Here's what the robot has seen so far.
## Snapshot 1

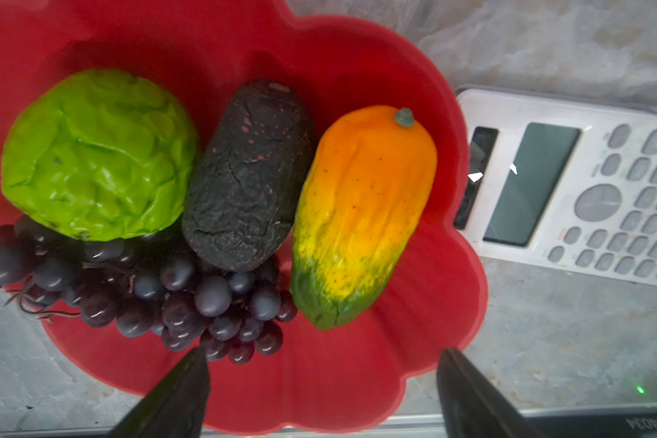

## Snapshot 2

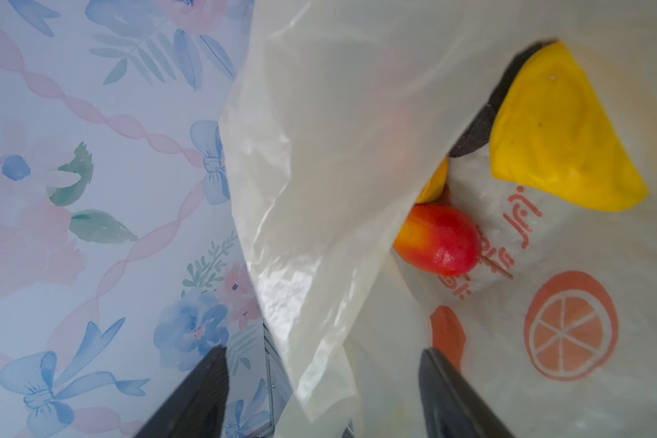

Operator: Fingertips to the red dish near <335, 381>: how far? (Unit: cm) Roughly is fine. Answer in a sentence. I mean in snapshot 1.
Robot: The gap between the jaw tips and the red dish near <335, 381> is about 11 cm.
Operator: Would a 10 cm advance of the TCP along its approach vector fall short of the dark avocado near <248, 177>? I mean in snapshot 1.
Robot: No
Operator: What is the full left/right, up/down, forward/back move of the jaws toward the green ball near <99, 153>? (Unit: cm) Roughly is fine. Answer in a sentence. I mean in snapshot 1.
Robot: In the end effector's own frame, reaching the green ball near <99, 153> takes a move of 8 cm to the left, 5 cm up and 4 cm forward.
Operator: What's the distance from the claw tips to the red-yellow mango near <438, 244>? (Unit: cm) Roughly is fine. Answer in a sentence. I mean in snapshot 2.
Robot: The Euclidean distance from the gripper fingertips to the red-yellow mango near <438, 244> is 15 cm.
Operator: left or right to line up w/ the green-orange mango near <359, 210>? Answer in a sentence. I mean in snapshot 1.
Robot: Measured against the claw, the green-orange mango near <359, 210> lies right.
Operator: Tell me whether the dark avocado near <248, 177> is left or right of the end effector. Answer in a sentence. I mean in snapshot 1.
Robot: Horizontally, the dark avocado near <248, 177> is offset from the gripper to the left.
